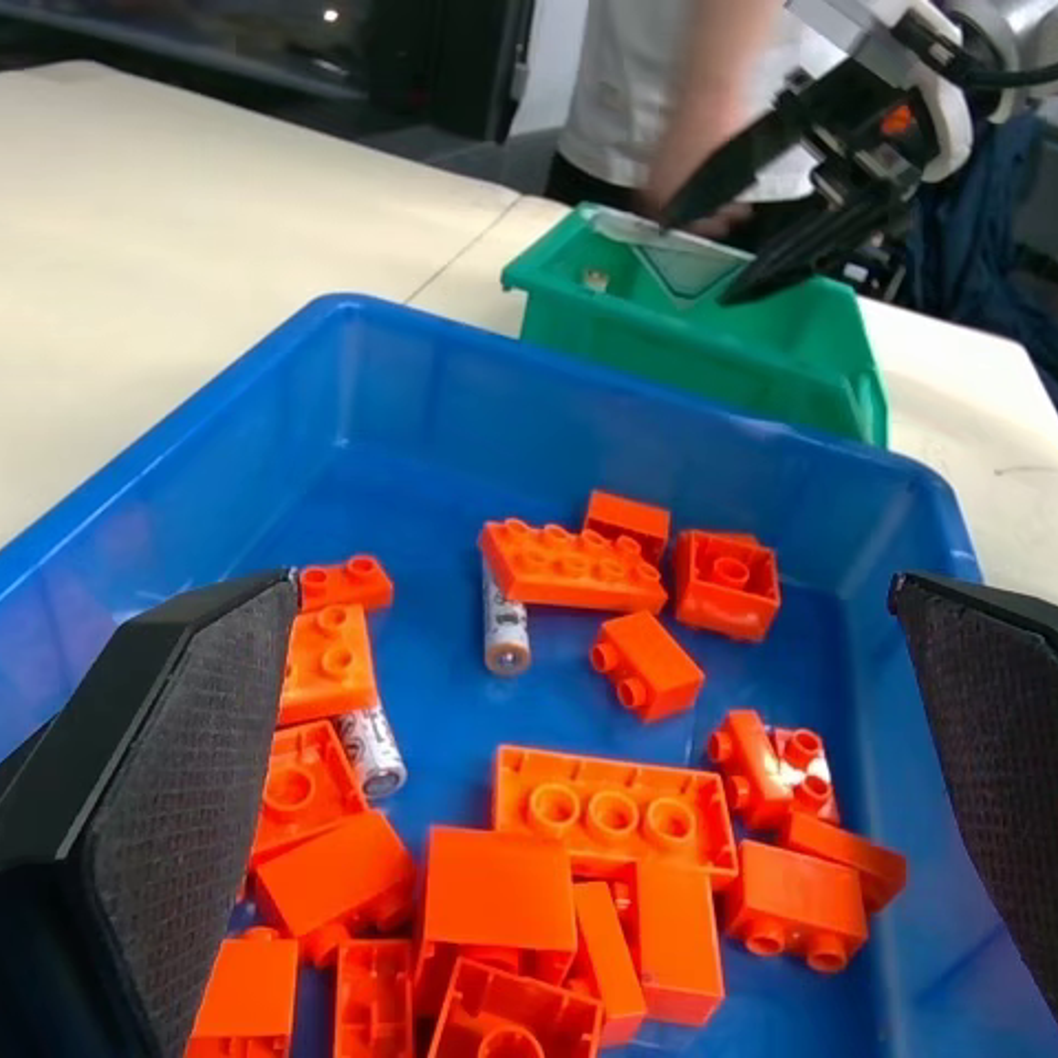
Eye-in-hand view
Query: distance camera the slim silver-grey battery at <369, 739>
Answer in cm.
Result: 21.8 centimetres
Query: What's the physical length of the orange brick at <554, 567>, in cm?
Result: 6.0 centimetres
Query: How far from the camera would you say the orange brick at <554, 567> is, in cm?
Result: 28.0 centimetres
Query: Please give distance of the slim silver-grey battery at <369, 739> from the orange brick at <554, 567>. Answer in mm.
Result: 89 millimetres
